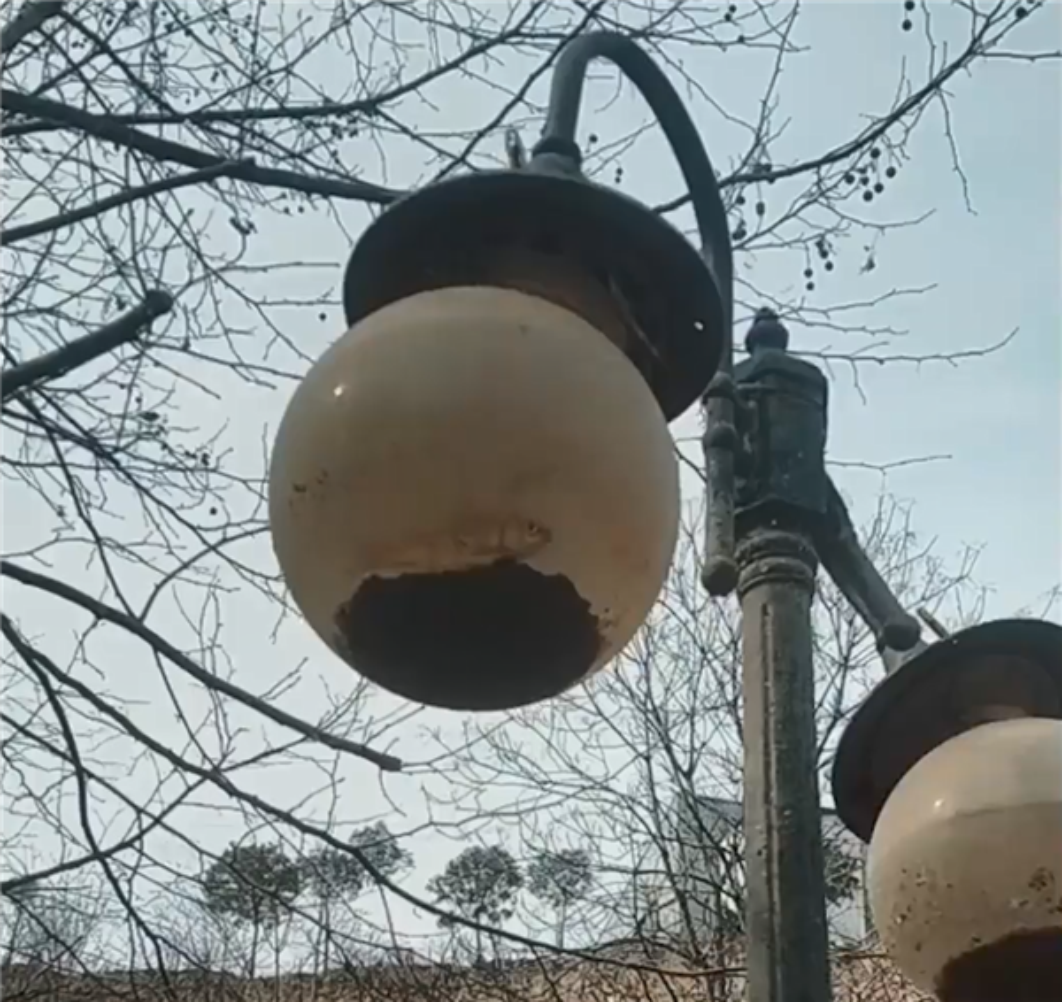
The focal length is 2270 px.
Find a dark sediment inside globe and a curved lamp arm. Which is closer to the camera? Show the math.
Dark sediment inside globe: pixel (469, 634), depth ≈ 189.6 cm
Curved lamp arm: pixel (710, 250), depth ≈ 249.2 cm
Depths: 189.6 < 249.2
Closer: dark sediment inside globe
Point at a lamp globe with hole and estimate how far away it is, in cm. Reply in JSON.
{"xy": [492, 438], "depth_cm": 182.9}
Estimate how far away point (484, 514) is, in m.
1.829
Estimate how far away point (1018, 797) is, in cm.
198.5
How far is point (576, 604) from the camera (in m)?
1.883
